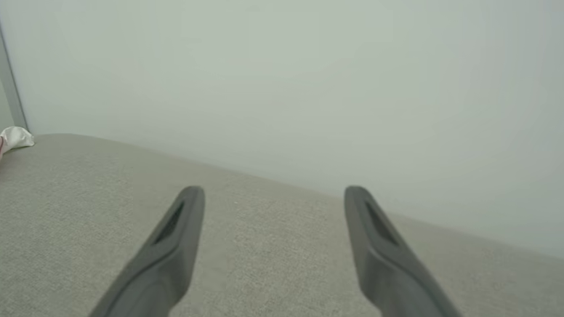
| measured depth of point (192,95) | 0.70 m |
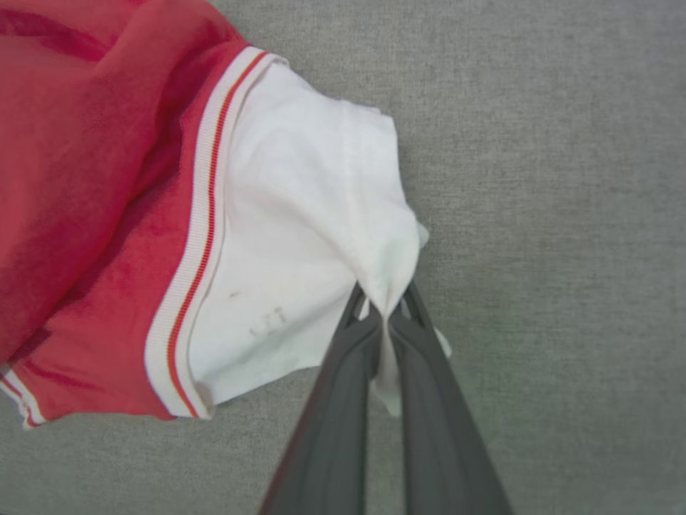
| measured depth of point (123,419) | 0.16 m |
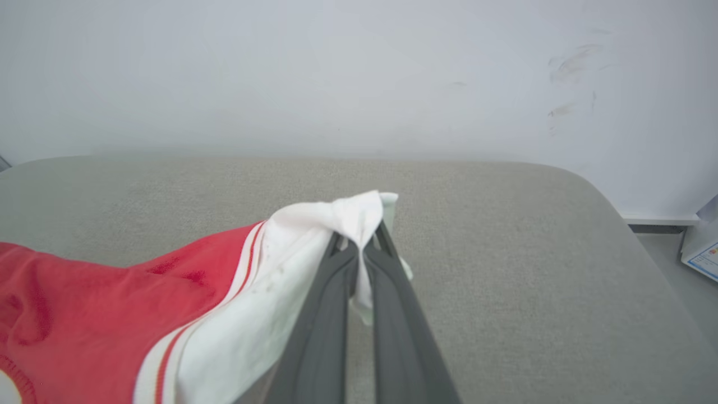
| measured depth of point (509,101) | 0.51 m |
